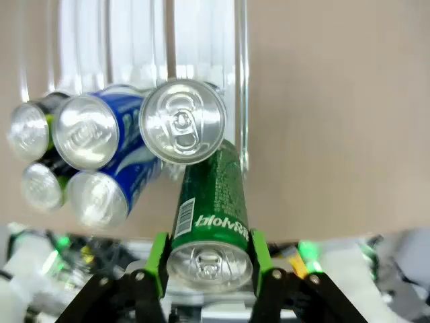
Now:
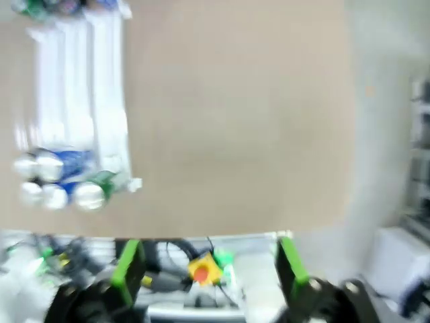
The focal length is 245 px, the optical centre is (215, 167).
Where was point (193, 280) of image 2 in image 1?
hidden
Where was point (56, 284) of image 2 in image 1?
[76, 284]
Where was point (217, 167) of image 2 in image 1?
[362, 142]
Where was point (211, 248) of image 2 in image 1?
[293, 241]
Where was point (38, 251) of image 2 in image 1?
[51, 242]
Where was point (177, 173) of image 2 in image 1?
[307, 147]
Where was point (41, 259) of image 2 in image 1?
[55, 252]
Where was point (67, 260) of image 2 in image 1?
[91, 256]
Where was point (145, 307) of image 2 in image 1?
[193, 308]
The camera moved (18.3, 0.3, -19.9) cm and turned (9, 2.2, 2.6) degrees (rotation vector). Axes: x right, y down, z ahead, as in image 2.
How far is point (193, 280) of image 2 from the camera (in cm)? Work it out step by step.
Match in image 1: hidden, so can't triangulate
Depth ≈ 69.6 cm
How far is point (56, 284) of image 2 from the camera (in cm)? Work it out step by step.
Match in image 1: (76, 284)
Lens distortion: too large to triangulate
Depth ≈ 68.7 cm
